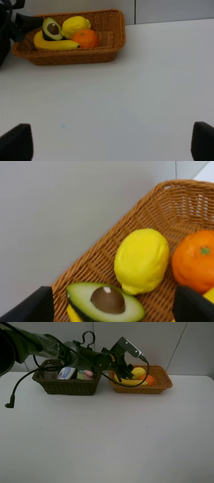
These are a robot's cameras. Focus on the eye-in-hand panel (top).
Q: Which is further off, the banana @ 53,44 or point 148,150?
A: banana @ 53,44
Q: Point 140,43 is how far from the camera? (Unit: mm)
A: 605
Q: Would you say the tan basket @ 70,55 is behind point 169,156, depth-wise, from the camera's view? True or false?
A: True
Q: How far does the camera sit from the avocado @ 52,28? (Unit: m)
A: 0.573
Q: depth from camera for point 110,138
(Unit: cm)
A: 40.8
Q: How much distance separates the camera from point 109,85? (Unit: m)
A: 0.505
